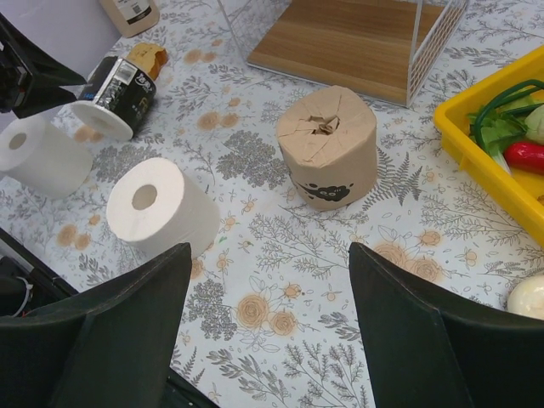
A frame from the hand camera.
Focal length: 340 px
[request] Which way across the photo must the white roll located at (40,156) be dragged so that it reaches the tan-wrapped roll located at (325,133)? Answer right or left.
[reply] right
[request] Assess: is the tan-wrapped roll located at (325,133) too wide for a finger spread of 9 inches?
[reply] Nope.
